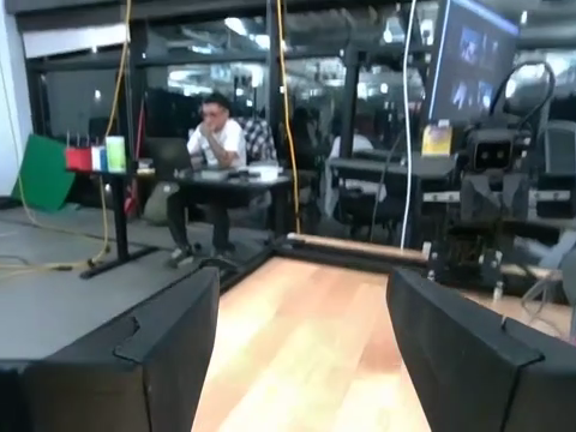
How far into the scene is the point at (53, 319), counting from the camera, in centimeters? 206.0
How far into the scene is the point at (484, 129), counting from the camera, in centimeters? 53.2
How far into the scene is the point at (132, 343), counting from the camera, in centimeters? 6.2
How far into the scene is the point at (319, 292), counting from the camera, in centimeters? 65.6
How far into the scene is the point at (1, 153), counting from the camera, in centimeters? 388.5
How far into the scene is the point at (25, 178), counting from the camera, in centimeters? 395.0
